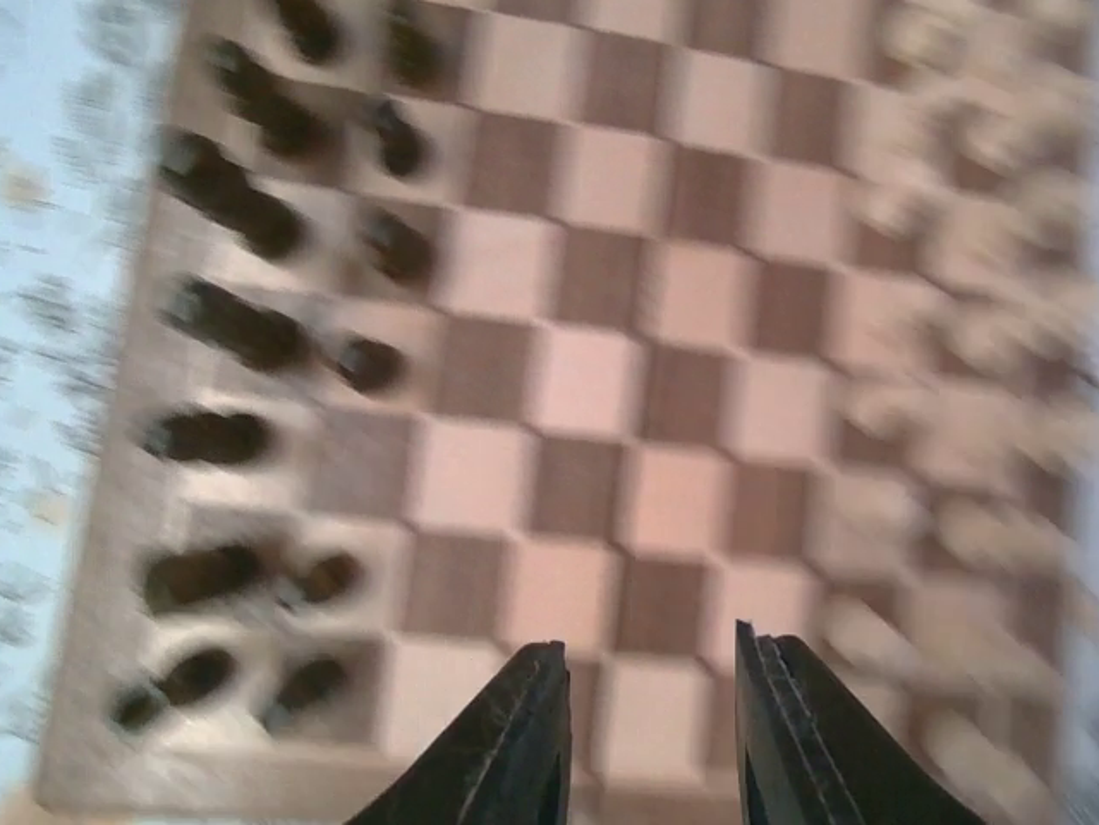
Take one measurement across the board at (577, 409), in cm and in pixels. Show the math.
True span ≈ 28.3 cm
Edge pixels: (113, 402), (1069, 417)
Span in pixels = √((1069 - 113)² + (417 - 402)²) = 956 px
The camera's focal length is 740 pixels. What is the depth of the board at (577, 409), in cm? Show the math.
Distance = focal length · true span / span in pixels = 740 · 28.3 / 956 = 21.9 cm
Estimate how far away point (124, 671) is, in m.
0.19
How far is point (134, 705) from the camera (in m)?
0.18
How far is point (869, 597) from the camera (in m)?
0.22
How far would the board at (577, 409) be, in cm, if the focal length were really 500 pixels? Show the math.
Distance = focal length · true span / span in pixels = 500 · 28.3 / 956 = 14.8 cm
